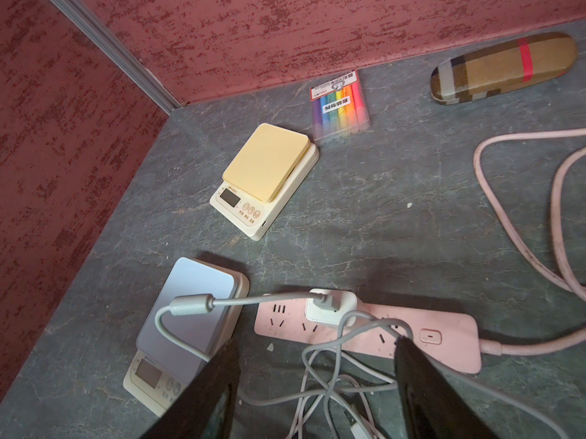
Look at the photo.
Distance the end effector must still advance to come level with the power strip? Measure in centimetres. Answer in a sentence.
For the fingertips to be even with the power strip, the arm must advance 9.6 centimeters.
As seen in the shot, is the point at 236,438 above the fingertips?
No.
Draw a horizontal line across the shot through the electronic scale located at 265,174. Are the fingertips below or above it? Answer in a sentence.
The fingertips appear below the electronic scale located at 265,174 in the shot.
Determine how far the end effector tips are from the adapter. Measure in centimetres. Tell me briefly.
Straight-line range from the fingertips to the adapter: 12.4 centimeters.
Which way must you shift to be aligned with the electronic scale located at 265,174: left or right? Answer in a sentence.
In this image, the electronic scale located at 265,174 sits on the gripper's left.
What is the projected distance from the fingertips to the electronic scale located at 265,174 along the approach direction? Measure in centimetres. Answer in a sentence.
Looking down the gripper's axis, the fingertips are behind the electronic scale located at 265,174 by 32.0 centimeters.
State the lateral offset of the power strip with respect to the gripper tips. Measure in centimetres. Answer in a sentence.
Centering the tool tip on the power strip calls for a sideways translation of 11.6 centimeters right.
